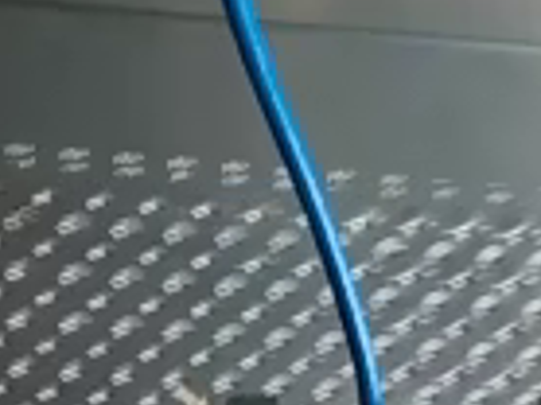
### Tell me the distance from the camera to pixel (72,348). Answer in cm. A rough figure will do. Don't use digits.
forty-seven centimetres

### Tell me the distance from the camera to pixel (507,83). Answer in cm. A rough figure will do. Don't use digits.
forty-three centimetres

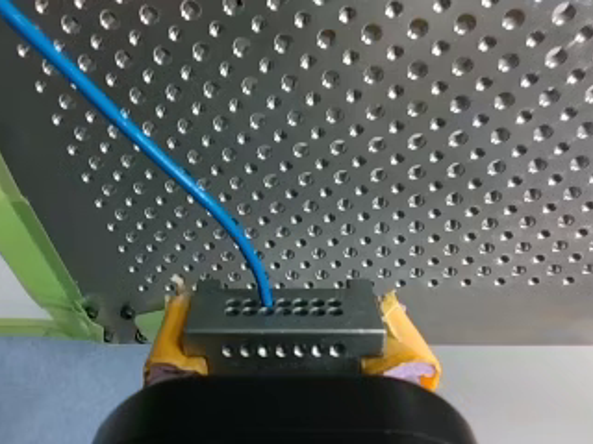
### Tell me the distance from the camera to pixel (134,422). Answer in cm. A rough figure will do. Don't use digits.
eight centimetres

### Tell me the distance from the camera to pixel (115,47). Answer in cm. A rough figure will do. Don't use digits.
twenty-seven centimetres

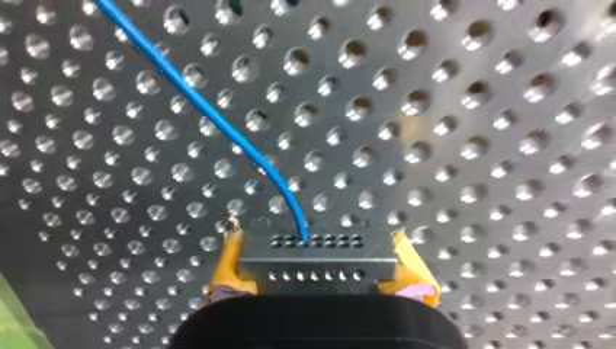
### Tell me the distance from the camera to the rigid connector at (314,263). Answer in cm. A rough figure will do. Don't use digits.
eleven centimetres

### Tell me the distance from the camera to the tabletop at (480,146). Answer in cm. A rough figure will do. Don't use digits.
sixteen centimetres

